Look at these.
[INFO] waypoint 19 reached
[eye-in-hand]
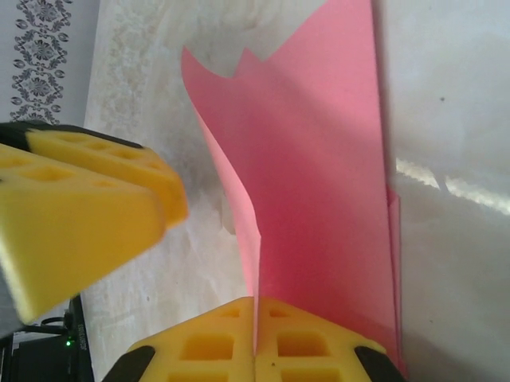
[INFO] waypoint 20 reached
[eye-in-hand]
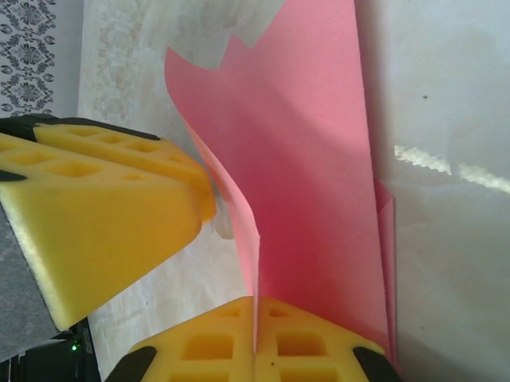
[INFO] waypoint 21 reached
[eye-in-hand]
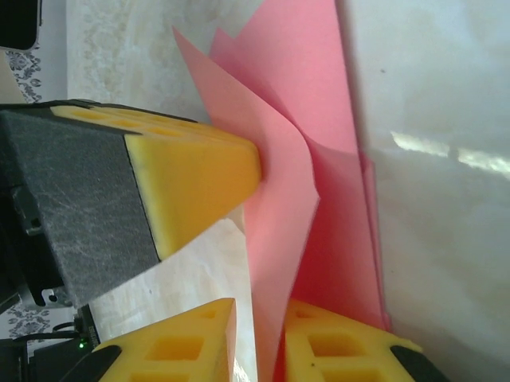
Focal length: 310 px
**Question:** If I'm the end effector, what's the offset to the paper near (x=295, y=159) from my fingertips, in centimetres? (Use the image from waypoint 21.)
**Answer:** Right 1.1 centimetres; up 4.2 centimetres; forward 1.7 centimetres.

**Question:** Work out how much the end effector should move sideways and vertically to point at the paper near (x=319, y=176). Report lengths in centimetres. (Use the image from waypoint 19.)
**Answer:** Right 1.8 centimetres; up 3.7 centimetres.

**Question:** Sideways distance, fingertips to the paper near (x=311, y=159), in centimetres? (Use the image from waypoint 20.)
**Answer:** Right 1.5 centimetres.

